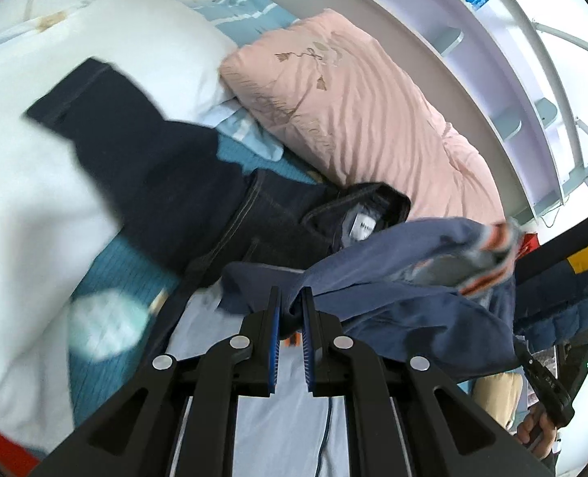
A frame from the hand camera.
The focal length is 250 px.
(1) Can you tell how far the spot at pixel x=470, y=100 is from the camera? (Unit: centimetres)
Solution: 65.7 centimetres
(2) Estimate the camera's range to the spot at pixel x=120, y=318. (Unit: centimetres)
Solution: 19.3 centimetres
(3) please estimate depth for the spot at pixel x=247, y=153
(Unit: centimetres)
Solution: 39.8 centimetres
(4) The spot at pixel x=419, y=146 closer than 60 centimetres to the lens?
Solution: yes
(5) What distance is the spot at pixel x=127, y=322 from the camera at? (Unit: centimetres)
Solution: 19.5 centimetres
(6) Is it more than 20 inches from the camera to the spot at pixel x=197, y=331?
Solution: no
